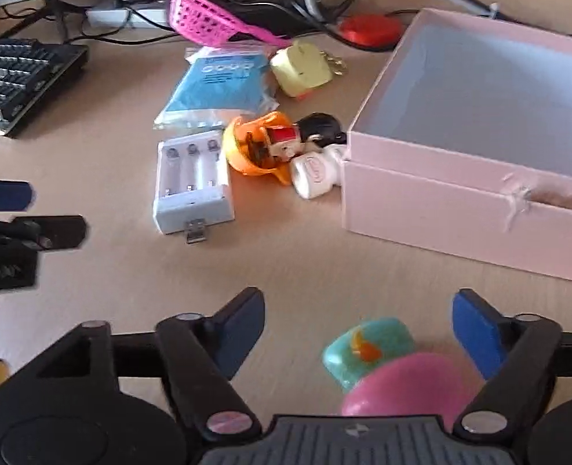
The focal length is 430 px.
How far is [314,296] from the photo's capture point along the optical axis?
0.714ft

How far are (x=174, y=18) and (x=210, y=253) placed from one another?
205 mm

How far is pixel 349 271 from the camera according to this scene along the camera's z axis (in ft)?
0.740

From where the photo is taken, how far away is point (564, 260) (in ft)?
0.618

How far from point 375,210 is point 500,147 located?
12.6 centimetres

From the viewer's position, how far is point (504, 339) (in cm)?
8.9

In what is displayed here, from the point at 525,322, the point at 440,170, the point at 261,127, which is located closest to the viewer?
the point at 525,322

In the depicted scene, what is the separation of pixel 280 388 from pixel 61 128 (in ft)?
1.054

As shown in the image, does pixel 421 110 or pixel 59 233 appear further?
pixel 421 110

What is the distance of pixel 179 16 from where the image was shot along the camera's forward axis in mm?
314

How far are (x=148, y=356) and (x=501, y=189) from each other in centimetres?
16.2

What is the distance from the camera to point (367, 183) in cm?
21.0

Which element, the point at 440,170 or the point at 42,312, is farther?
the point at 42,312

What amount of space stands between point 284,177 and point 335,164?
3.5 centimetres

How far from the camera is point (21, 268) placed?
0.496ft

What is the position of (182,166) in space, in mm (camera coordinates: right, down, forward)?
(-72, -44, 288)

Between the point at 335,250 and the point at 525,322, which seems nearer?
the point at 525,322

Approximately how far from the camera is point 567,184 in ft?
0.526

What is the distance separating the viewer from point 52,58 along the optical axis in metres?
0.384

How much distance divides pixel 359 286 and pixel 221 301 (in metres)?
0.072

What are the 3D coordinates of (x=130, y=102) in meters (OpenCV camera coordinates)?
(-0.150, -0.118, 0.376)

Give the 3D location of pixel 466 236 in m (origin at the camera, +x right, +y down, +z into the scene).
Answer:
(0.091, 0.003, 0.207)

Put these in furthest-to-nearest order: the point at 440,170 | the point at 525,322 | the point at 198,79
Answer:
the point at 198,79
the point at 440,170
the point at 525,322
